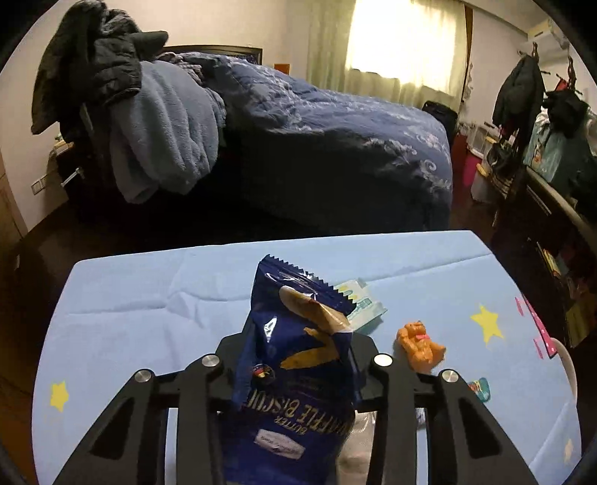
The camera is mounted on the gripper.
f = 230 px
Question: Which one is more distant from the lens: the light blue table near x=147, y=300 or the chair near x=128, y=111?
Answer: chair

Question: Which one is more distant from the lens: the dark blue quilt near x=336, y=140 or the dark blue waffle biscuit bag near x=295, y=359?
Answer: dark blue quilt

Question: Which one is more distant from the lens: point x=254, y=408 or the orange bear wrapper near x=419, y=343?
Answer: orange bear wrapper near x=419, y=343

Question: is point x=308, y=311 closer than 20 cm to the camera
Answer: Yes

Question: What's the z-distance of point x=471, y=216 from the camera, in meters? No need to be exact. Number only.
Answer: 1.46

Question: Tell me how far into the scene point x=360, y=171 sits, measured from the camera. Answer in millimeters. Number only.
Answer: 509

